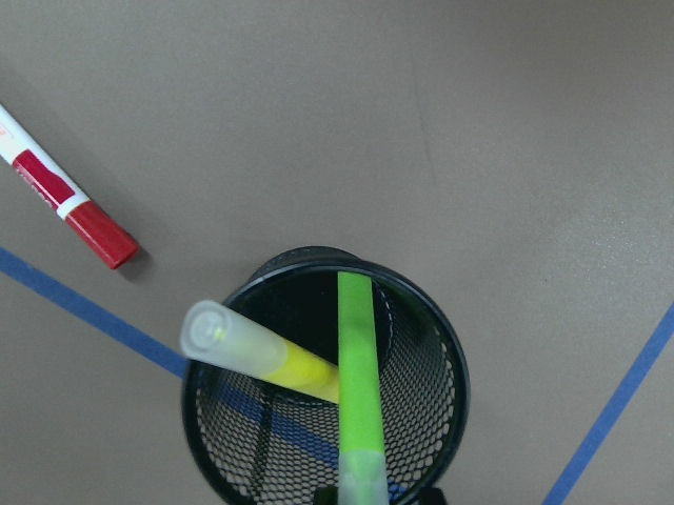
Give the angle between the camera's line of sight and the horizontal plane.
About 83°
